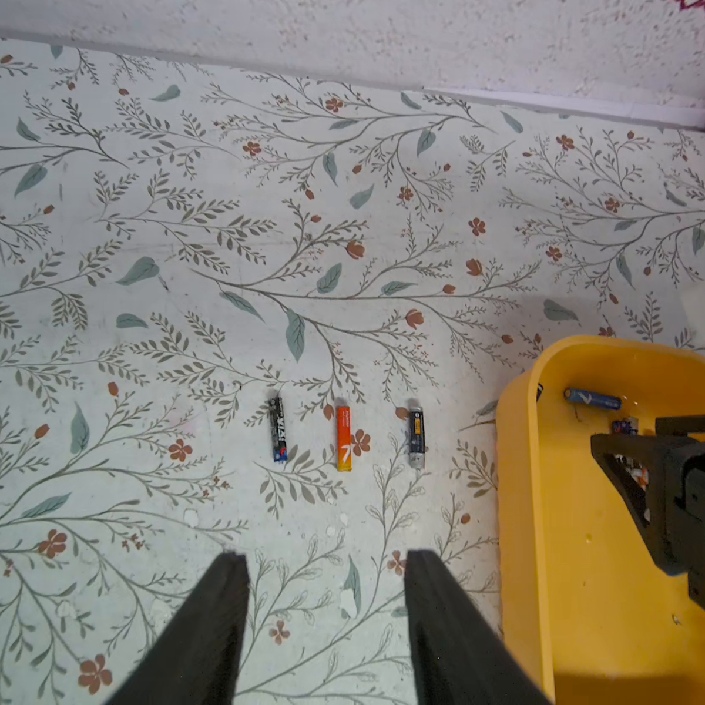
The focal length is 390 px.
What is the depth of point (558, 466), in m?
0.294
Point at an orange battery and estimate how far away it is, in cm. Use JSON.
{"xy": [342, 409], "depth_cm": 28.3}
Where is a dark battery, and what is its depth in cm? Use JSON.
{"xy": [275, 402], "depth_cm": 27.7}
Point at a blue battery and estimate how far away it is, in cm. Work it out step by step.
Location: (577, 395)
Edges: (563, 393), (621, 405)
Span in pixels = sqrt((621 - 563)^2 + (405 - 393)^2) = 59 px
Real span: about 4.6 cm
Depth = focal length * real span / span in pixels = 390 * 4.6 / 59 = 30.4 cm
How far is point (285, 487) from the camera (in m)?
0.273
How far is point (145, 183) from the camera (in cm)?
32.5
